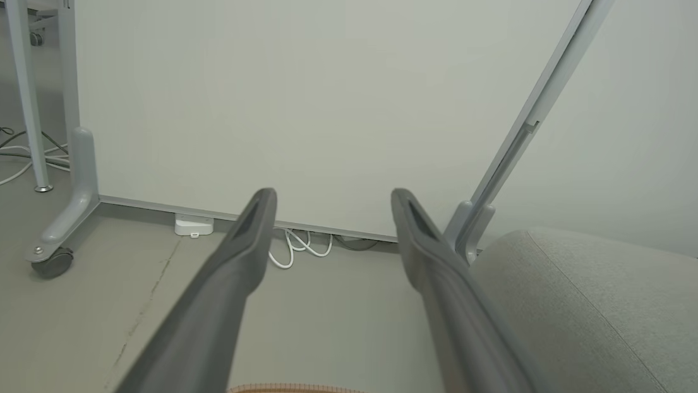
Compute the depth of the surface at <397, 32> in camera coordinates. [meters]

It's roughly 0.595 m from the lens.

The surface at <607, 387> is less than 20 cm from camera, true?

No.

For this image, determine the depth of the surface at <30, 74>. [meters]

It's roughly 0.626 m from the lens.

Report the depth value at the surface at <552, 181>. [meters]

Maybe 0.872 m.

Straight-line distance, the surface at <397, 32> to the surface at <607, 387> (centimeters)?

Estimated: 64.9 cm.

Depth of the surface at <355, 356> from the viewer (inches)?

I'd estimate 25.5 in.

